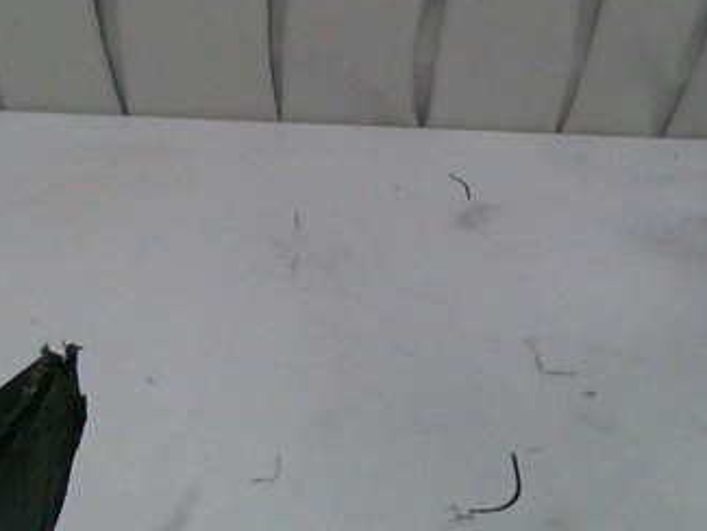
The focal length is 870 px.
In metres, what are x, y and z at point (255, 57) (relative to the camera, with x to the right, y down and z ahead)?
(-0.074, -0.158, 0.648)

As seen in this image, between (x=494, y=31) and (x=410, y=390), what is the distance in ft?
0.97

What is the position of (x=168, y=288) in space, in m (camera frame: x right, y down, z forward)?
(-0.111, 0.013, 0.526)

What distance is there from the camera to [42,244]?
55.4 cm

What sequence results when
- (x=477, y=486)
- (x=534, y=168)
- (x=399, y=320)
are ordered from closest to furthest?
(x=477, y=486) → (x=399, y=320) → (x=534, y=168)

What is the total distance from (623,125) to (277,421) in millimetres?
408

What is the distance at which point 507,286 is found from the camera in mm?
542

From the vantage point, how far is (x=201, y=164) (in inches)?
25.25

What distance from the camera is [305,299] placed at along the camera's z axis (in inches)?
20.63

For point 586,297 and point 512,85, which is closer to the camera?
point 586,297

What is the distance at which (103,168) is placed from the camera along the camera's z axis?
630 millimetres

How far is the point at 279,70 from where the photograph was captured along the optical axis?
662 millimetres

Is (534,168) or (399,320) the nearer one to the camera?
(399,320)

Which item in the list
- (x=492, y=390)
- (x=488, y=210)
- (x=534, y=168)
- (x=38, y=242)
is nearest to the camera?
(x=492, y=390)

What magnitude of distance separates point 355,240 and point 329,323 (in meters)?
0.08

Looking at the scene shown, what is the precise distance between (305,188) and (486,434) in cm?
24.6

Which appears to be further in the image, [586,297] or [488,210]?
[488,210]

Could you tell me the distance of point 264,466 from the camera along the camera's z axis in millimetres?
420

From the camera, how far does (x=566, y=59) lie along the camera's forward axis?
25.46 inches

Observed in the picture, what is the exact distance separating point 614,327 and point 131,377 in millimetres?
276

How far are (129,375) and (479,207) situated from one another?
0.888ft

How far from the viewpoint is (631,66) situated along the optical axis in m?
0.65

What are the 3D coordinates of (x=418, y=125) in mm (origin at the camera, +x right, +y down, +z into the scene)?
(53, -114, 700)
